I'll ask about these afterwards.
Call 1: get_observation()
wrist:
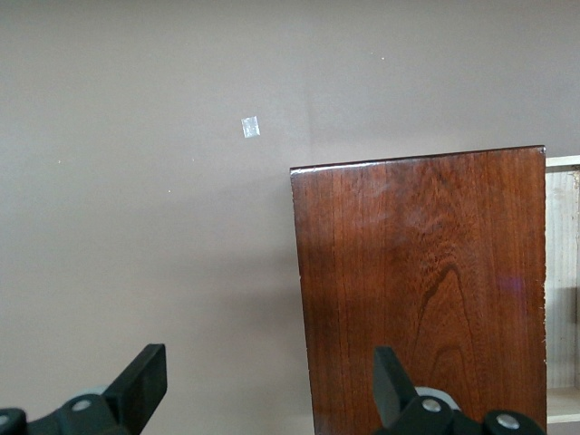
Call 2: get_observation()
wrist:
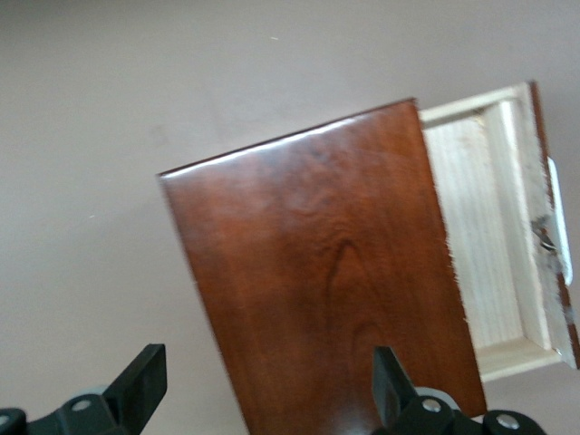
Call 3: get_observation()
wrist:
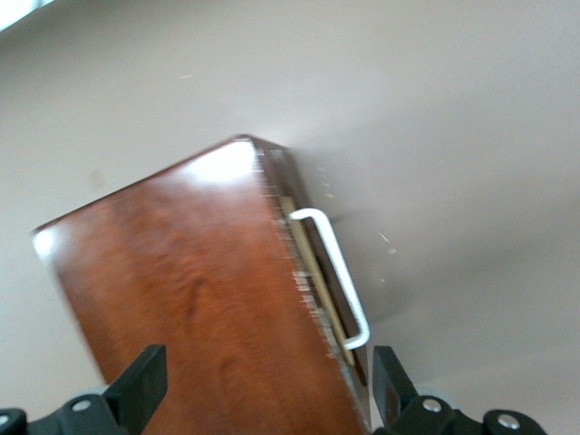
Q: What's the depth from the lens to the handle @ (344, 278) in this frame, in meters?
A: 0.40
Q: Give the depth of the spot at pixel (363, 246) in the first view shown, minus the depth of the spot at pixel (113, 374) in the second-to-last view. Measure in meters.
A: -0.24
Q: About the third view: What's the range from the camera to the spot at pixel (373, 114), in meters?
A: 0.51
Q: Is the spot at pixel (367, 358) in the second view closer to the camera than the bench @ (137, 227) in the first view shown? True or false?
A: True
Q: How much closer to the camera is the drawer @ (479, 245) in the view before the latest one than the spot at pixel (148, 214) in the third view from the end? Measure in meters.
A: 0.13
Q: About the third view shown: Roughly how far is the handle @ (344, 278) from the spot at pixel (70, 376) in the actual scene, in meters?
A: 0.59
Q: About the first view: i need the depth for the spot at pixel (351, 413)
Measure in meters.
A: 0.38
